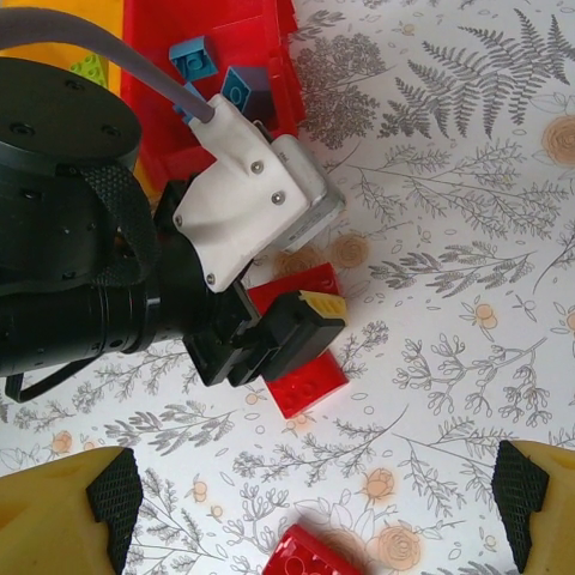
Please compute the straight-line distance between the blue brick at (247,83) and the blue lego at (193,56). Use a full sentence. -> The distance from the blue brick at (247,83) to the blue lego at (193,56) is 7.4 centimeters.
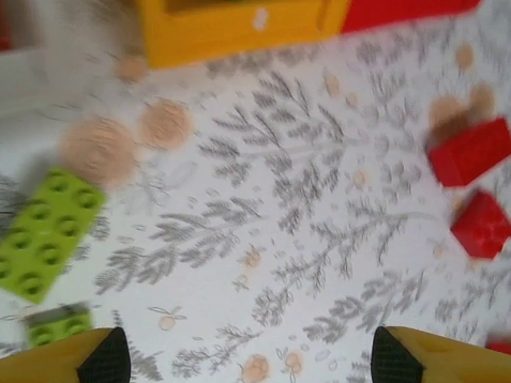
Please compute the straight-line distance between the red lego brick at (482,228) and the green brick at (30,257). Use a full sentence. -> The distance from the red lego brick at (482,228) to the green brick at (30,257) is 30.4 centimeters.
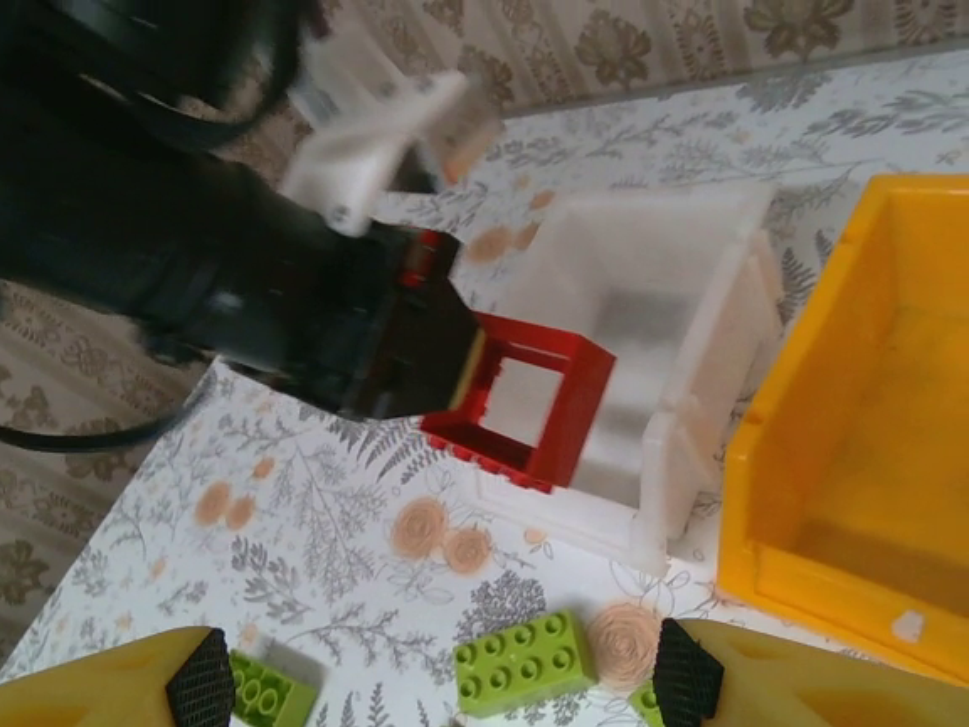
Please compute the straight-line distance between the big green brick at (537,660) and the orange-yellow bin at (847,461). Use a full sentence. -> The distance from the big green brick at (537,660) to the orange-yellow bin at (847,461) is 16.5 centimeters.
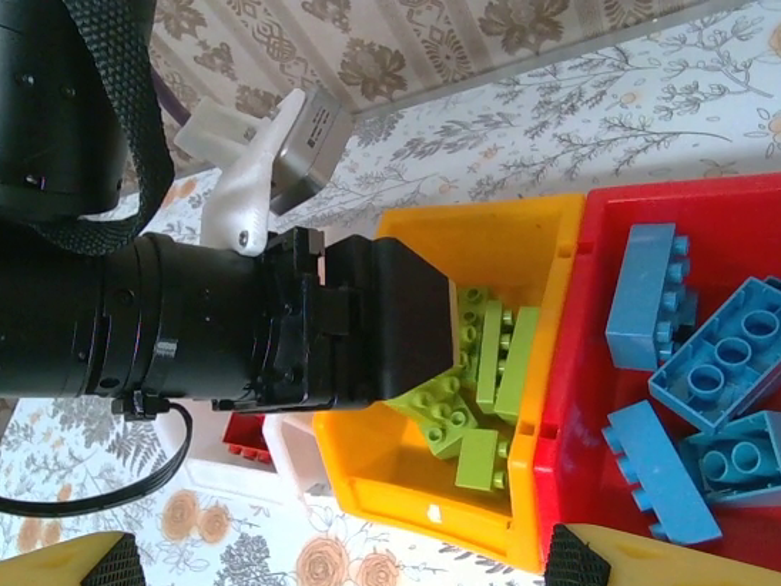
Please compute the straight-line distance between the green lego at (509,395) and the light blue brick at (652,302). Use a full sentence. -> The distance from the green lego at (509,395) to the light blue brick at (652,302) is 8.5 centimeters.
